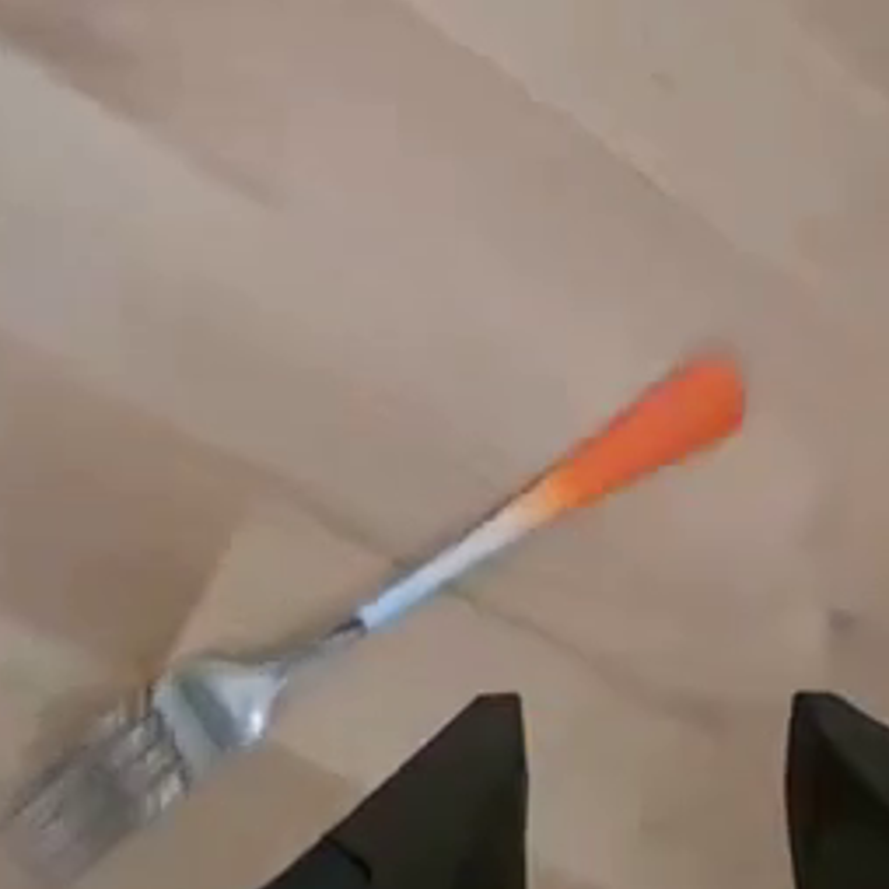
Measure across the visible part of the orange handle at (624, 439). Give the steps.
Physical size ≈ 5.1 cm
Edge pixels: (536, 484), (742, 381)
Apparent size = √((742 − 536)² + (484 − 381)²) = 230 px
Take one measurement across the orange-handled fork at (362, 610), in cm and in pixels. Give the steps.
Physical size ≈ 17.8 cm
Edge pixels: (14, 845), (734, 360)
Apparent size = √((734 − 14)² + (845 − 360)²) = 868 px
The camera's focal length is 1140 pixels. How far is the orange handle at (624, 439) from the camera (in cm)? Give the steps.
Distance from the camera = focal length × physical size ÷ apparent size = 1140 × 5.1 ÷ 230 = 25.3 cm
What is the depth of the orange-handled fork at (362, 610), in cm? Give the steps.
Distance from the camera = focal length × physical size ÷ apparent size = 1140 × 17.8 ÷ 868 = 23.4 cm
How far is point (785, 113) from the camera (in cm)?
23.9
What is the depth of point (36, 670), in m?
0.221
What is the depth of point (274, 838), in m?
0.239
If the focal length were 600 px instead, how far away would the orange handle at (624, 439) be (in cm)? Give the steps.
Distance from the camera = focal length × physical size ÷ apparent size = 600 × 5.1 ÷ 230 = 13.3 cm
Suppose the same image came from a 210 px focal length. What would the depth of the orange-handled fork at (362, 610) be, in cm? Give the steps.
Distance from the camera = focal length × physical size ÷ apparent size = 210 × 17.8 ÷ 868 = 4.3 cm
